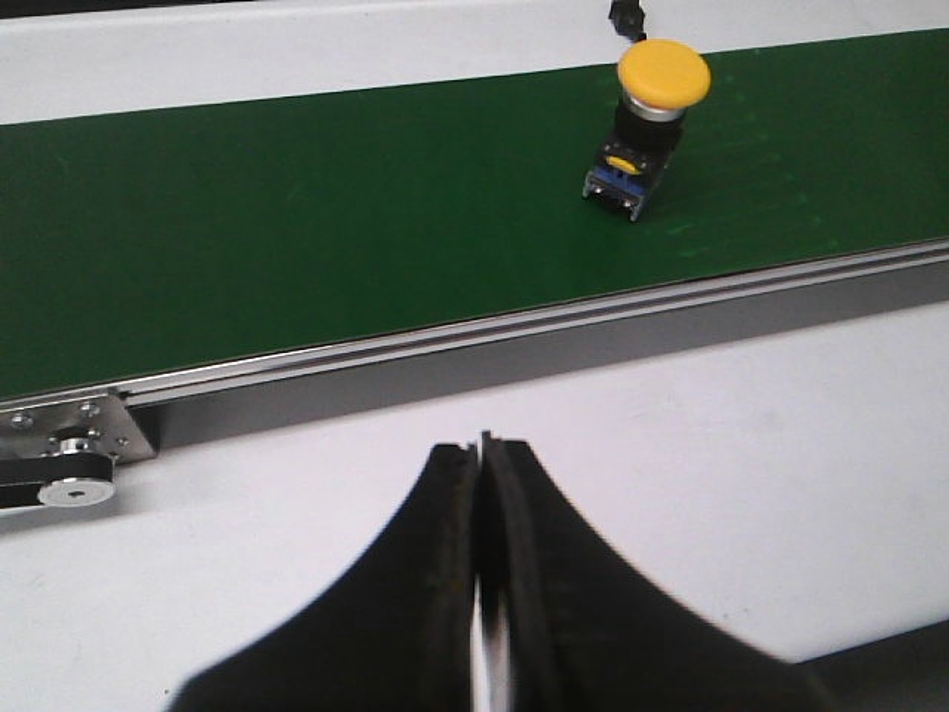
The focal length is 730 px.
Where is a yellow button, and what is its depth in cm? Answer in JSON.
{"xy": [663, 73], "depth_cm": 30.1}
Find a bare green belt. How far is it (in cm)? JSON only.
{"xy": [175, 238], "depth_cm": 32.8}
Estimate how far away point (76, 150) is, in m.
0.349
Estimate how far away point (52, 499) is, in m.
0.299
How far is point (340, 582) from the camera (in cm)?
7.7
